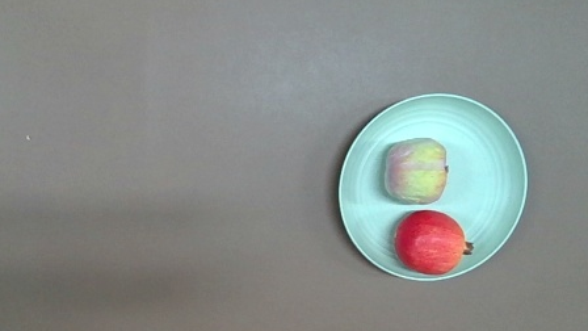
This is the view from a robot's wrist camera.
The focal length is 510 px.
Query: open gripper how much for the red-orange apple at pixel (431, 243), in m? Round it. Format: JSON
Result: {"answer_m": 0.08}
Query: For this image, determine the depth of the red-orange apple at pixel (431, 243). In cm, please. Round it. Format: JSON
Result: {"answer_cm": 58}
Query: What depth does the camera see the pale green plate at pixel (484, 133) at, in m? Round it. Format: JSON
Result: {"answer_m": 0.61}
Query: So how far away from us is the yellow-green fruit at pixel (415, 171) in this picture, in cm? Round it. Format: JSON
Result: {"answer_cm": 56}
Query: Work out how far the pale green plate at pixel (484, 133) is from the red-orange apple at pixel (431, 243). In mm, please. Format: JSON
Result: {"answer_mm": 159}
